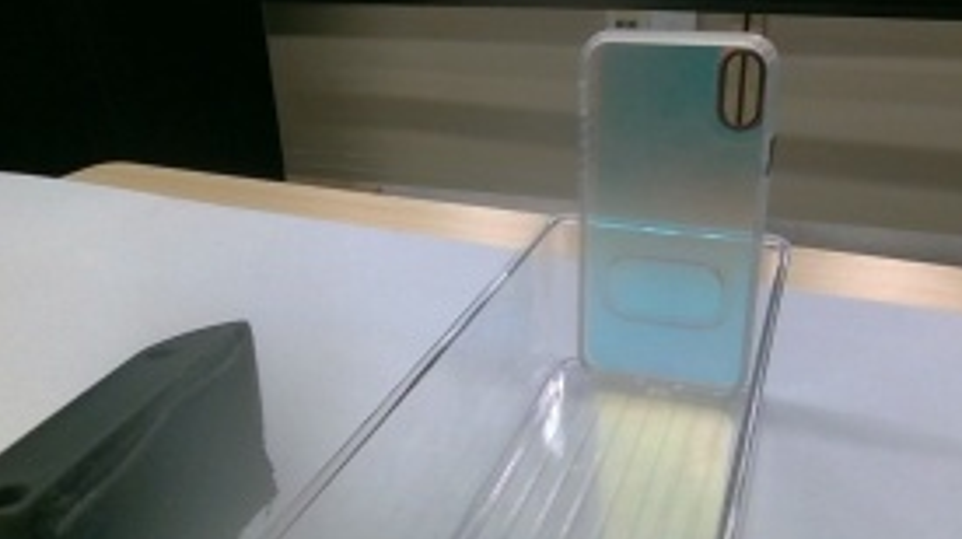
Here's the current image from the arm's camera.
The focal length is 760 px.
[request] What is the longest dimension of the frosted translucent phone case at (676, 85)?
[reply] 14.4 centimetres
[request] Does the frosted translucent phone case at (676, 85) fit in 16 centimetres of space side to side?
[reply] yes
[request] depth from camera for the frosted translucent phone case at (676, 85)
[reply] 28.1 centimetres
